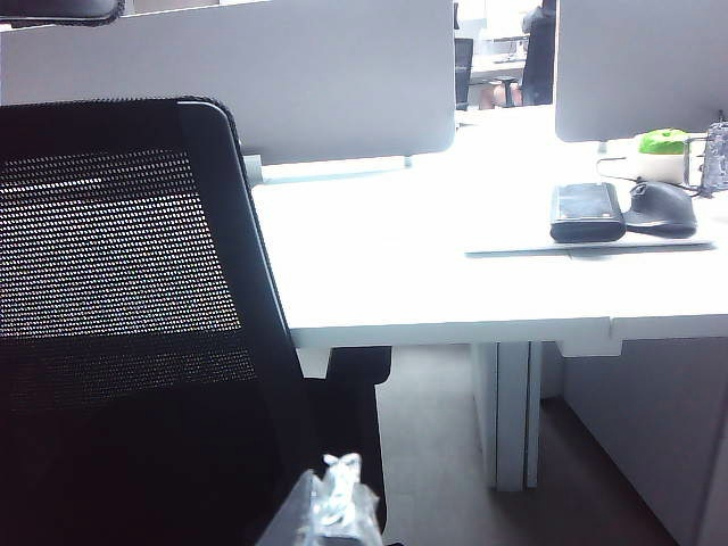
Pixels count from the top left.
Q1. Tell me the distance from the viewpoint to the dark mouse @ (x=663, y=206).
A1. 63.3 cm

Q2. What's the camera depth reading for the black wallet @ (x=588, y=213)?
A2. 62.9 cm

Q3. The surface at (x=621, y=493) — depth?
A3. 122.8 cm

